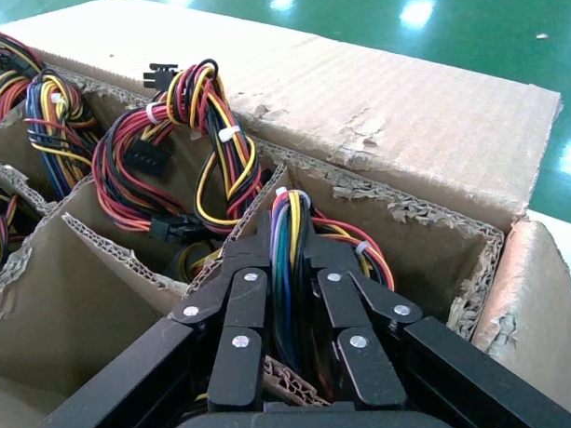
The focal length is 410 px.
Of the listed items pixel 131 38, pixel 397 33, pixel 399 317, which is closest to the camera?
pixel 399 317

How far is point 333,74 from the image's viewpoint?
0.243m

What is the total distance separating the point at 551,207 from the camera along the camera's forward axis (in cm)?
125.6

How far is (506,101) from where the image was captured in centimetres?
22.5

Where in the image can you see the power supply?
[342,238]

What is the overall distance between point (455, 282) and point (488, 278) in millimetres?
30

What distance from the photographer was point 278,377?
130 mm

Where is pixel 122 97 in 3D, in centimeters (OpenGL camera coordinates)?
(-9.7, 7.0, -23.6)

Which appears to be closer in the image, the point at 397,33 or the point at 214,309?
the point at 214,309

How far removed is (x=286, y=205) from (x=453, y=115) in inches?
4.75

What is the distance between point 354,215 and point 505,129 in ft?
0.280

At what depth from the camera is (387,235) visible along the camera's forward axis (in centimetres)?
18.4

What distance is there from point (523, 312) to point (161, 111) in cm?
17.2

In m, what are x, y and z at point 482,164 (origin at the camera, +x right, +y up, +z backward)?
(0.083, 0.021, -0.177)

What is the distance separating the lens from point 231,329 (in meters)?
0.090

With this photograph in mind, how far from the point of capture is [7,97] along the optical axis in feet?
0.825

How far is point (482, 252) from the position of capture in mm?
161
